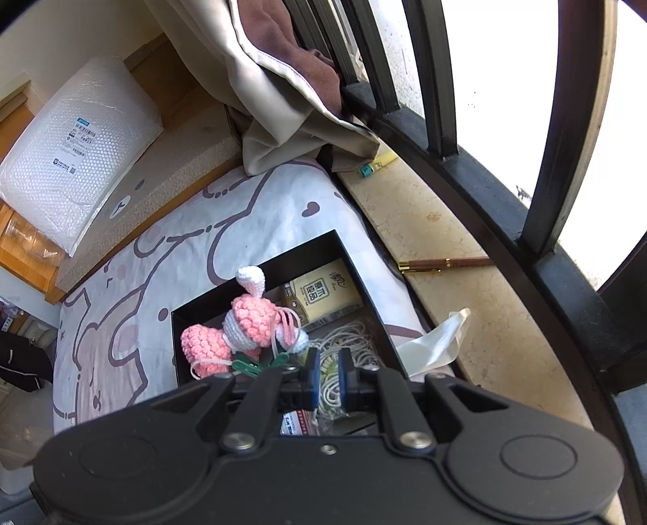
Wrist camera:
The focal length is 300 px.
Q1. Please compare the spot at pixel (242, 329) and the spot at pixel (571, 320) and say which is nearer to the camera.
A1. The spot at pixel (571, 320).

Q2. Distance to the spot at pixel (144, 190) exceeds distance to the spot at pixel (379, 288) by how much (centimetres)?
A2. Approx. 14.1cm.

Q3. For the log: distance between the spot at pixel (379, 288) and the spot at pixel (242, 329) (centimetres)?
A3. Approx. 15.3cm.

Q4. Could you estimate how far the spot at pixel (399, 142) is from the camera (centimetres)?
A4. Approx. 34.9cm.

